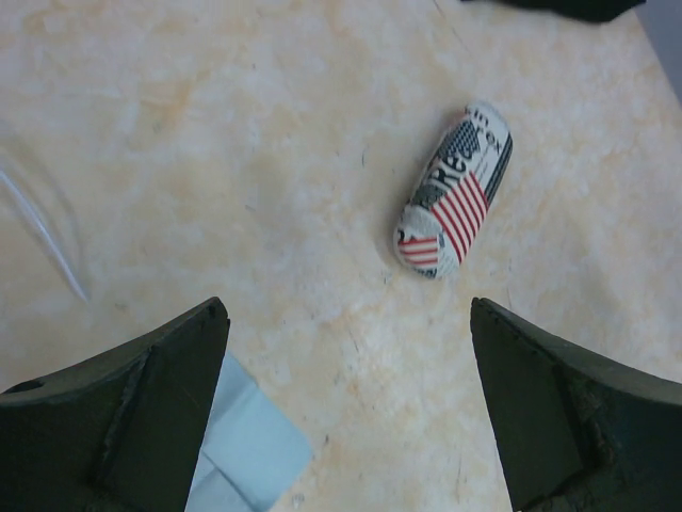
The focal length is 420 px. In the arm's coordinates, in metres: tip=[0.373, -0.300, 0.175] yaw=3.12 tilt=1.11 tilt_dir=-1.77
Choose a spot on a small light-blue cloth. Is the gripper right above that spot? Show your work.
Small light-blue cloth: at (254, 453)
Where the gripper would land: (279, 326)
Gap right in the picture ≈ -0.015 m
Gap up in the picture ≈ -0.084 m
Picture right, in the arm's axes = (cos(yaw), sin(yaw)) = (cos(3.12), sin(3.12)) = (-1.000, 0.022)
Picture up, in the arm's axes = (-sin(yaw), cos(yaw)) = (-0.022, -1.000)
Move = gap right × picture right + gap up × picture up = -0.015 × (-1.000, 0.022) + (-0.084) × (-0.022, -1.000) = (0.017, 0.084) m
Goal = tip + move = (0.373, -0.300) + (0.017, 0.084) = (0.390, -0.216) m
Length of the move = √(0.017² + 0.084²) = 0.086 m
Lined up (within 0.02 m)? 0.086 ≥ 0.02, so no
